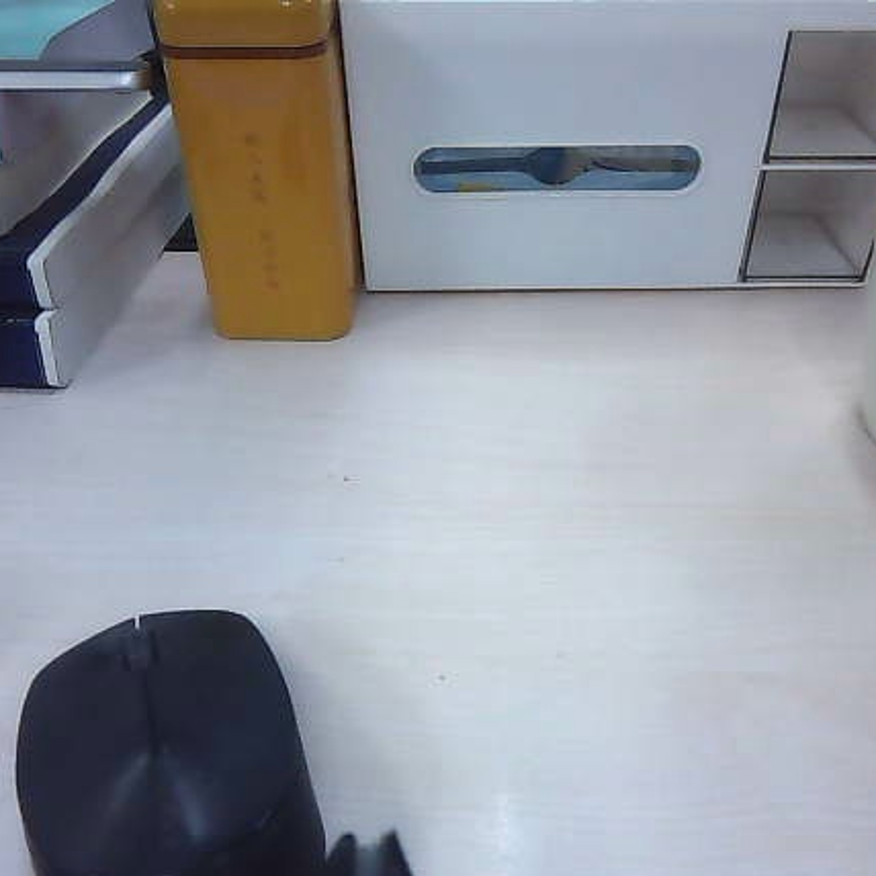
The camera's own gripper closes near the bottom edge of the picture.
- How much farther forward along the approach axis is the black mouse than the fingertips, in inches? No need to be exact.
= 3
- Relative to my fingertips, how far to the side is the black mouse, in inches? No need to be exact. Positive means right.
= -2
